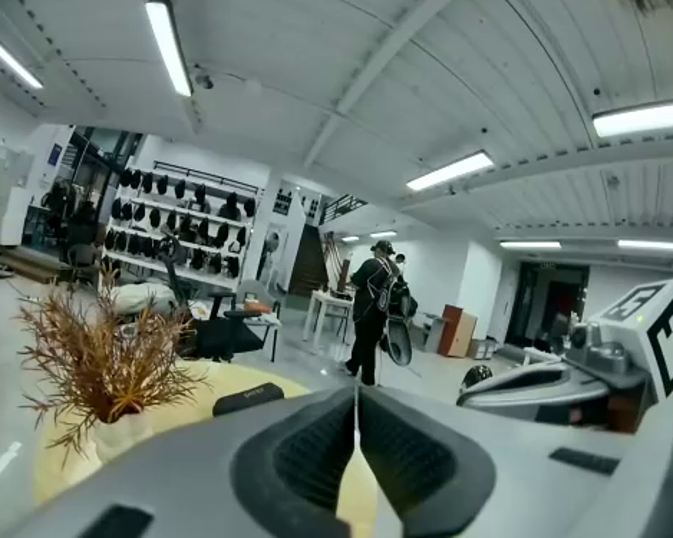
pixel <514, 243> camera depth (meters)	3.43
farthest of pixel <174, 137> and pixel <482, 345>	pixel <482, 345>
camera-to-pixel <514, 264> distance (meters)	4.20
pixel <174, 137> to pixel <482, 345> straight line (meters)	6.94
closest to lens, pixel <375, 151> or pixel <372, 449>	pixel <372, 449>
